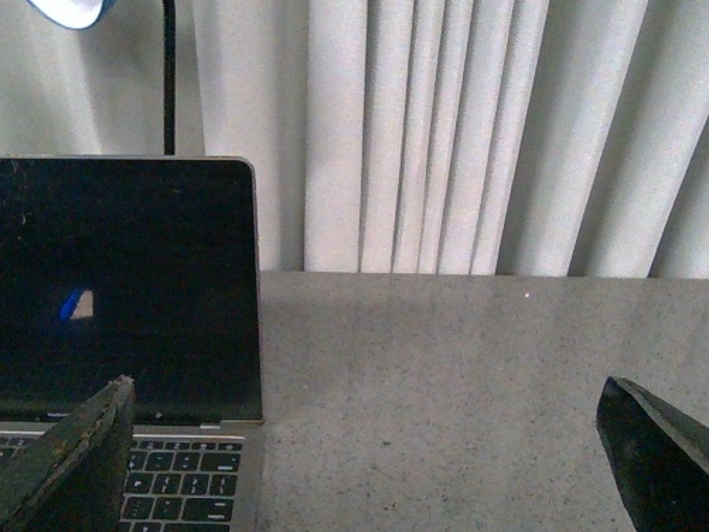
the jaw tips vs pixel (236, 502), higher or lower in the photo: higher
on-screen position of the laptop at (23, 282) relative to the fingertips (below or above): above
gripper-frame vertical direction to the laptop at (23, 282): down
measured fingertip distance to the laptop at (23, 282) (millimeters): 328
